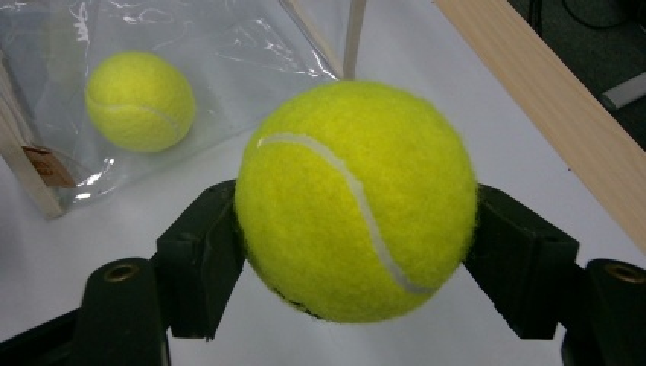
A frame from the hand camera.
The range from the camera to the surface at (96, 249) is 0.23m.
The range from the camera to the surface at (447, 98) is 0.29m.
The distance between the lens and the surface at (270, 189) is 0.07m.
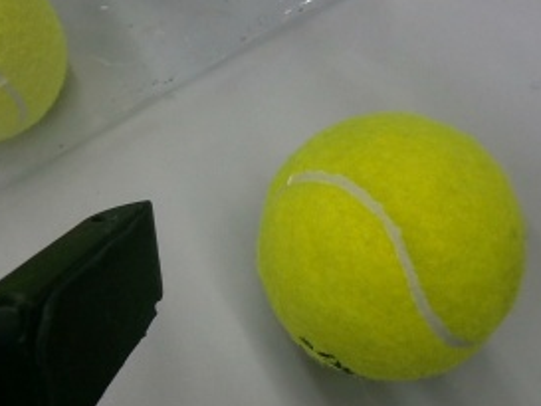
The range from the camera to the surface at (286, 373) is 0.14m.
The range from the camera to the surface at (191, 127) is 0.17m.
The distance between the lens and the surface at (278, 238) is 0.10m.
